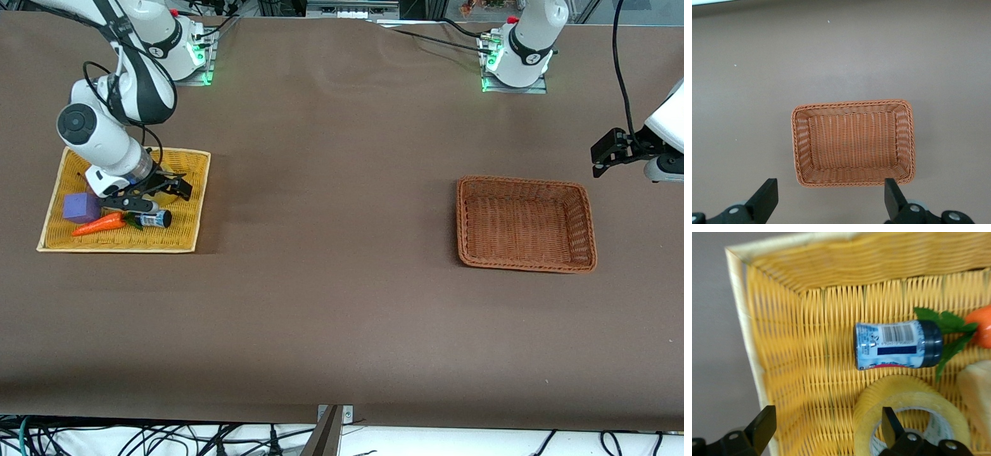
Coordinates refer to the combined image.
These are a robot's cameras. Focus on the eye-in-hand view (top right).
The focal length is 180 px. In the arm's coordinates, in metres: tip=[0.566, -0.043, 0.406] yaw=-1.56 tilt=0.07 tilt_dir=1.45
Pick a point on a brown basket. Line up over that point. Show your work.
Brown basket: at (853, 103)
Where the gripper would land: (848, 123)
Error right in the image ~ 0.018 m
Error up in the image ~ 0.063 m
Image right, in the arm's axes = (cos(yaw), sin(yaw)) = (cos(-1.56), sin(-1.56)) = (0.011, -1.000)
Image up, in the arm's axes = (-sin(yaw), cos(yaw)) = (1.000, 0.011)
Move = error right * image right + error up * image up = 0.018 * (0.011, -1.000) + 0.063 * (1.000, 0.011) = (0.063, -0.017) m
New position = tip + move = (0.566, -0.043) + (0.063, -0.017) = (0.629, -0.060) m
Distance to move = sqrt(0.063**2 + (-0.017)**2) = 0.065 m
Lined up already (within 0.02 m)? 0.065 >= 0.02, so no
